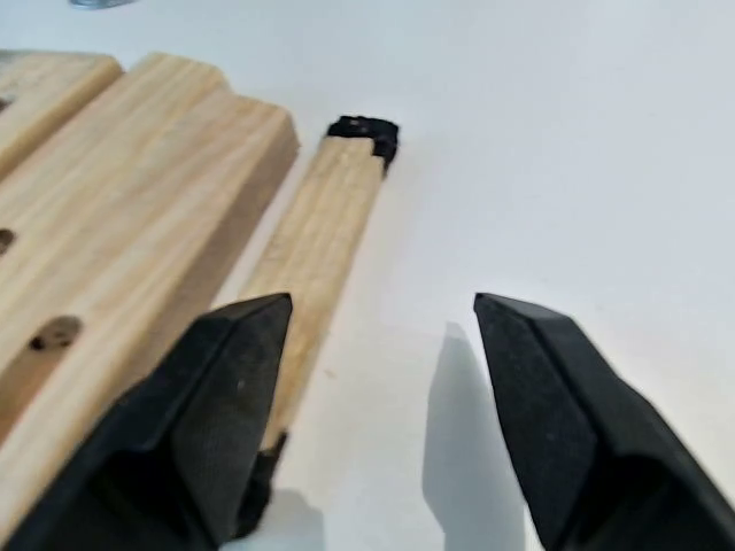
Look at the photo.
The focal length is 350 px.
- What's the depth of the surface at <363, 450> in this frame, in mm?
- about 88 millimetres
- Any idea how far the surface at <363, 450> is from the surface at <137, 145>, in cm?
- about 12.4 centimetres
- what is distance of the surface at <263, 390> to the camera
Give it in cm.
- about 8.2 centimetres
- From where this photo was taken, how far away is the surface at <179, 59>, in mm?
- about 148 millimetres
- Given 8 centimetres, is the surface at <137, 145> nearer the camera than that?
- no
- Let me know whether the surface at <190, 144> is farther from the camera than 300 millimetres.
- no
